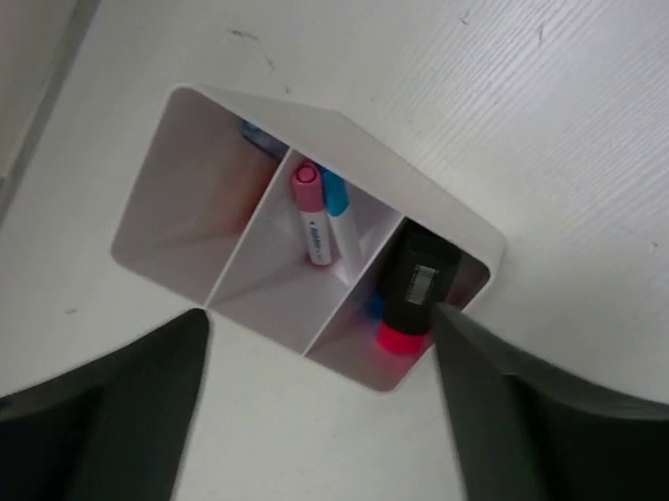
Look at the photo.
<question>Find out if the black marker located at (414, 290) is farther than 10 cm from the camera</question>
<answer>yep</answer>
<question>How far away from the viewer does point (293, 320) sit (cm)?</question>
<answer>25.3</answer>
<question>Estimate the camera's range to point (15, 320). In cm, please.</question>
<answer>50.2</answer>
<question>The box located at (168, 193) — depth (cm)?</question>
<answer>22.1</answer>
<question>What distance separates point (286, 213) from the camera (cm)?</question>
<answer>22.8</answer>
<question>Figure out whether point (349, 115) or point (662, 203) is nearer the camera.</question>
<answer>point (662, 203)</answer>
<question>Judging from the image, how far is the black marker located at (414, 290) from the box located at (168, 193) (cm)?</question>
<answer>12.5</answer>
